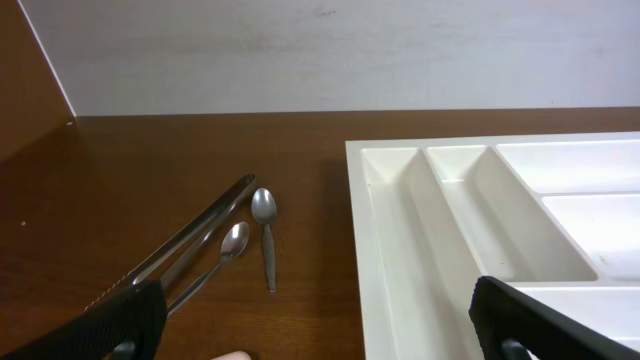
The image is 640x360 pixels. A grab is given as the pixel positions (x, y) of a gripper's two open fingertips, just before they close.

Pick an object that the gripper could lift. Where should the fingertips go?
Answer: [[223, 233], [253, 255]]

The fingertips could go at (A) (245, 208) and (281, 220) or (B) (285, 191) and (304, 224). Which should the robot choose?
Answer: A

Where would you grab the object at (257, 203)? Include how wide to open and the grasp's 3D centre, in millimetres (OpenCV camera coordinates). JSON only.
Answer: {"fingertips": [[248, 209], [281, 216]], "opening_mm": 43, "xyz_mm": [-65, 37, 372]}

